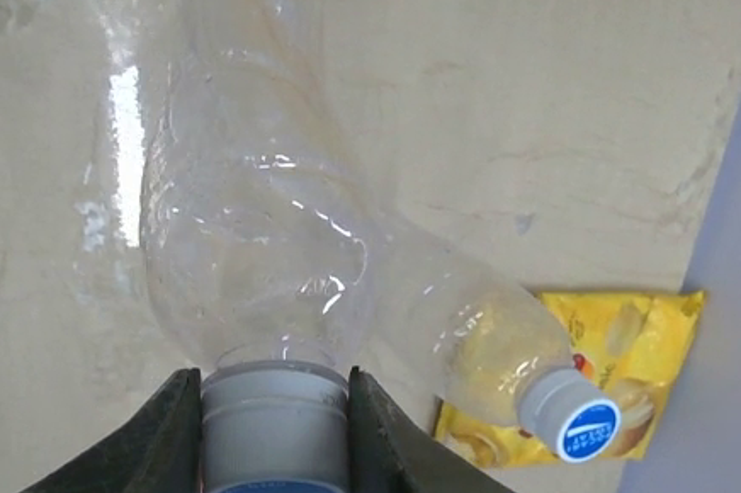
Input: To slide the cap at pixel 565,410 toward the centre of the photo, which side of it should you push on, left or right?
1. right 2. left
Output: 1.
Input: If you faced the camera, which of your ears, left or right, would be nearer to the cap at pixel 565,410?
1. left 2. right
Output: 1.
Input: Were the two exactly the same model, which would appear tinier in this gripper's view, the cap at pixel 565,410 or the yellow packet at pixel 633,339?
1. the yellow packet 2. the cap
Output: 1.
